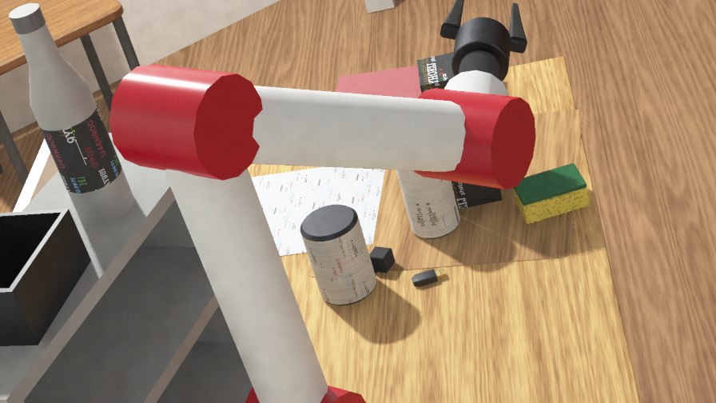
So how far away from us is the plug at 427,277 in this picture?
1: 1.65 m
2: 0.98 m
1
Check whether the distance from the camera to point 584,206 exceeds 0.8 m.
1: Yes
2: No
1
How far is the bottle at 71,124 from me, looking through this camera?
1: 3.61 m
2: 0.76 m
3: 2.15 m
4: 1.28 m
4
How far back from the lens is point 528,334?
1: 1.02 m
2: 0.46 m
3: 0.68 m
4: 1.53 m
4
